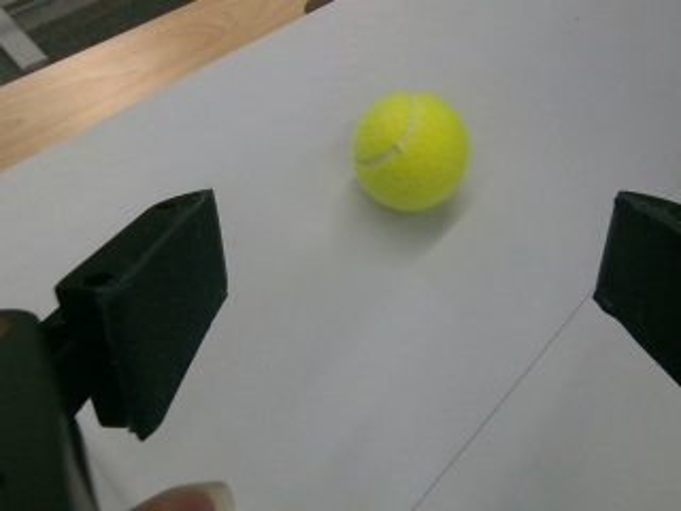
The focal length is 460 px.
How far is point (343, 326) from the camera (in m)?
0.24
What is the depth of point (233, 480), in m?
0.20
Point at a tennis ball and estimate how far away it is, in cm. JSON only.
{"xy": [411, 150], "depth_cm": 23.4}
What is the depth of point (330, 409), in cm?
22.0
